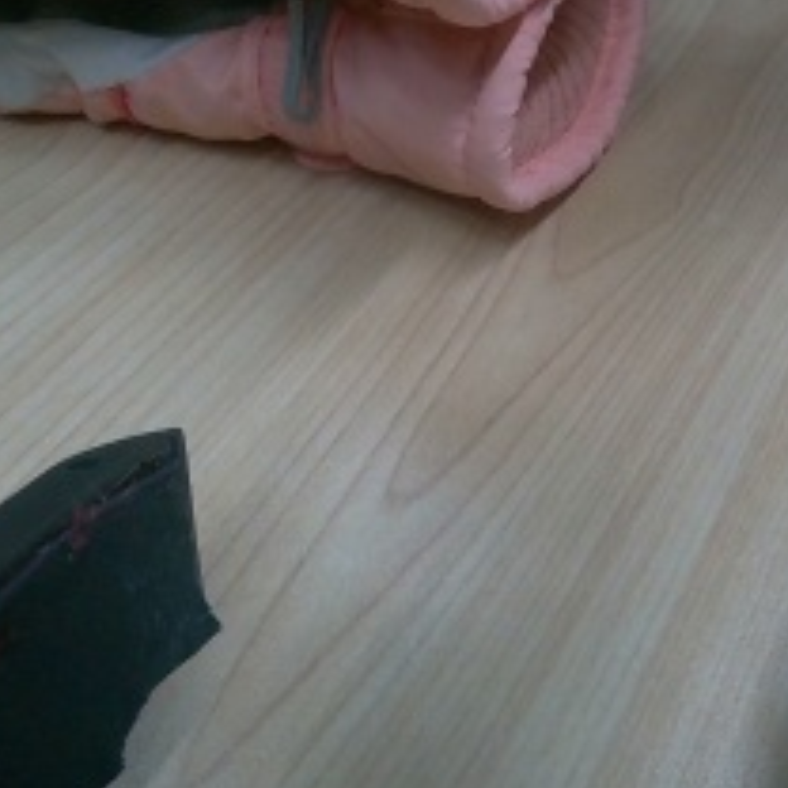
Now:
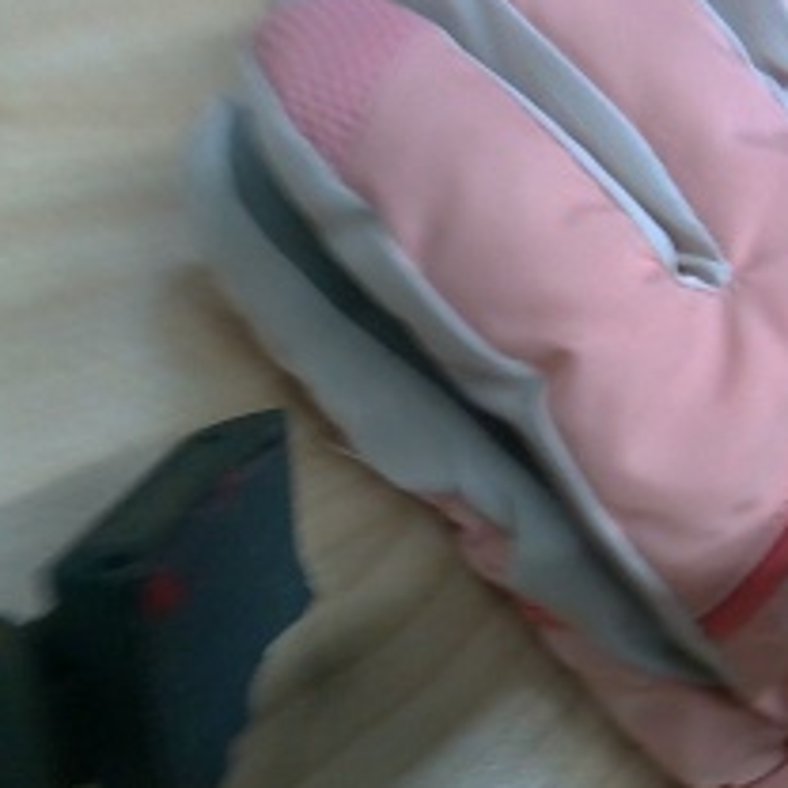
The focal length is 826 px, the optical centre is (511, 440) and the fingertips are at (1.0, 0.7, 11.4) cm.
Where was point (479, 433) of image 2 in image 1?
[74, 18]
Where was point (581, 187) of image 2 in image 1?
out of view
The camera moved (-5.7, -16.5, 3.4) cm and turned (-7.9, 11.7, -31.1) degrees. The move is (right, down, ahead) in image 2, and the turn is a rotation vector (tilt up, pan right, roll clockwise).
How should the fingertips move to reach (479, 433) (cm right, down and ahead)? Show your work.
Match in image 1: (74, 18)
Lens distortion: small
Corrected for the turn = (74, 18) rotated by (7.9, -11.7, 31.1) degrees = (174, -457)
Parallax in y = -457 − 433 = -890 px
Pixels from centre = -457 − 440 = -897 px
Depth = (focal length × move down − pixels from centre × move ahead) ÷ parallax = (826 × (-16.5) − (-897) × 3.4) ÷ (-890) = (-13629 − (-3049.8)) ÷ (-890) = -10579.2 ÷ (-890) = 11.9 cm
Right of the camera = (x − centre x) × depth ÷ focal length = (479 − 511) × 11.9 ÷ 826 = -0.5 cm
Down from the camera = (y − centre y) × depth ÷ focal length = (433 − 440) × 11.9 ÷ 826 = -0.1 cm
From the fingertips = (right, down, depth) − fingertips = (-0.5, -0.1, 11.9) − (1.0, 0.7, 11.4) = (-1.5, -0.8, 0.5) cm
Between the fingers? maybe
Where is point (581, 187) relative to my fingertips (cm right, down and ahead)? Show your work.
Match in image 1: out of view, so can't triangulate
Depth by eye ≈ 11.1 cm
Right of the camera = (x − centre x) × depth ÷ focal length = (581 − 511) × 11.1 ÷ 826 = 0.9 cm
Down from the camera = (y − centre y) × depth ÷ focal length = (187 − 440) × 11.1 ÷ 826 = -3.4 cm
From the fingertips = (right, down, depth) − fingertips = (0.9, -3.4, 11.1) − (1.0, 0.7, 11.4) = (-0.1, -4.1, -0.3) cm
Between the fingers? no
